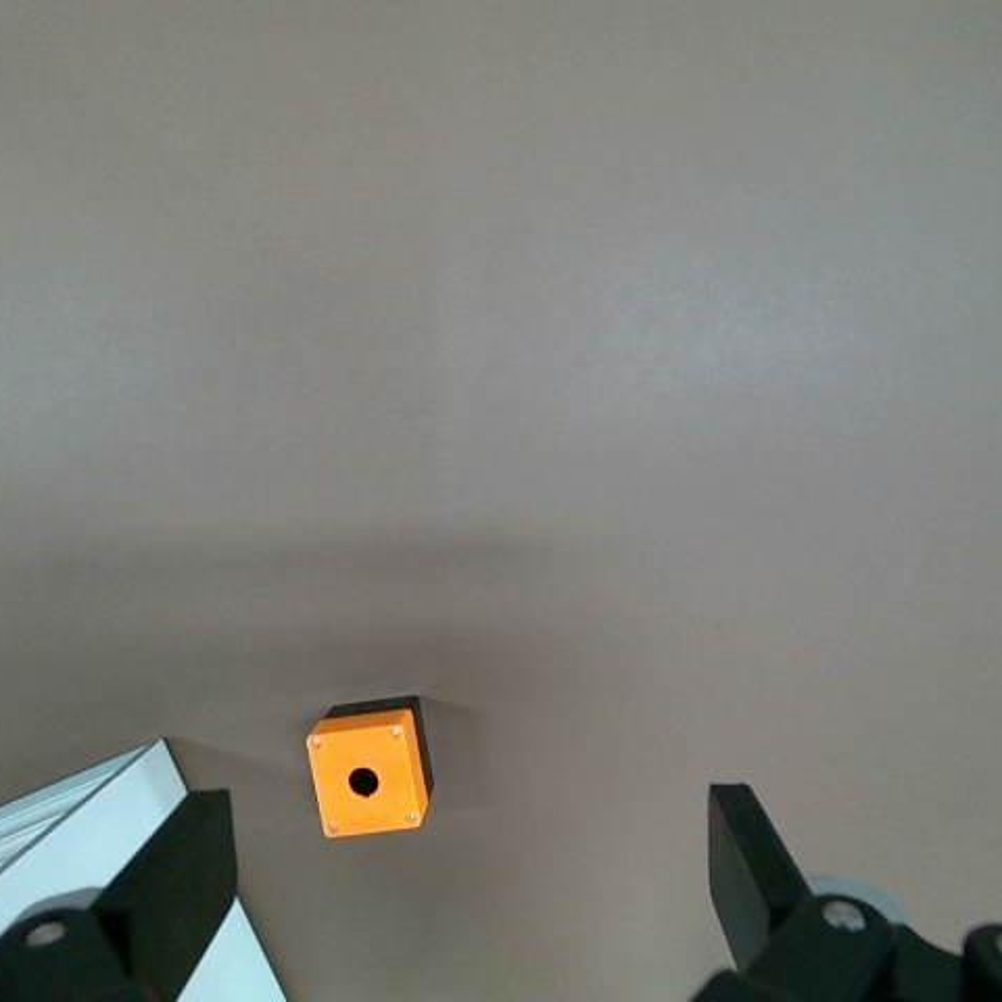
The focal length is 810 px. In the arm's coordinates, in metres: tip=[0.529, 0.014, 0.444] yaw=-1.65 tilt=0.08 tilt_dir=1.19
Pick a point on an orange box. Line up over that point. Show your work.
Orange box: pixel (368, 746)
Spot straight below the gripper: (552, 528)
Gap right in the image ≈ -0.130 m
Gap up in the image ≈ -0.150 m
Image right, in the arm's axes = (cos(yaw), sin(yaw)) = (cos(-1.65), sin(-1.65)) = (-0.079, -0.997)
Image up, in the arm's axes = (-sin(yaw), cos(yaw)) = (0.997, -0.079)
Move = gap right × image right + gap up × image up = -0.130 × (-0.079, -0.997) + (-0.150) × (0.997, -0.079) = (-0.139, 0.141) m
Target = tip + move = (0.529, 0.014) + (-0.139, 0.141) = (0.390, 0.155) m
Length of the move = √((-0.139)² + 0.141²) = 0.198 m
Lined up to begin with (within 0.02 m)? 0.198 ≥ 0.02, so no
